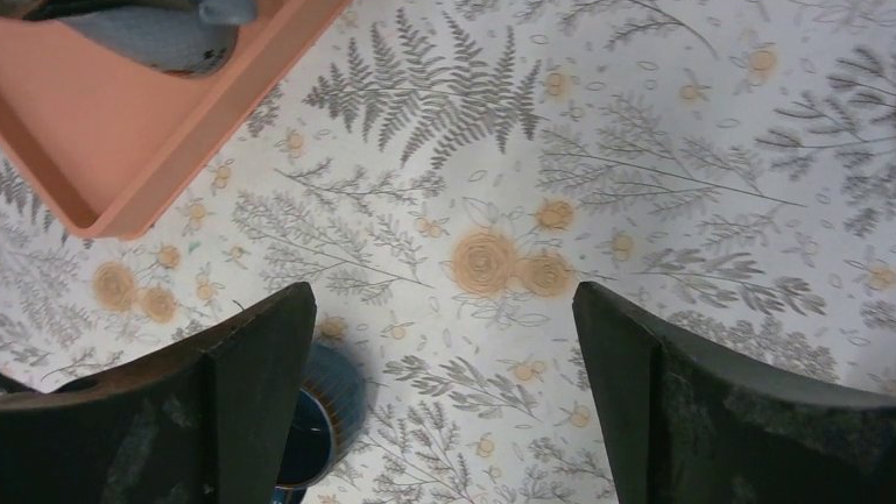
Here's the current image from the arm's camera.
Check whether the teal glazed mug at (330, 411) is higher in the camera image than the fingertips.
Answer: Nope.
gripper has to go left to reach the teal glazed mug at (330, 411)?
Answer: Yep
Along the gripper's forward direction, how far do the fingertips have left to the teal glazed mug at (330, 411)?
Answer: 28 millimeters.
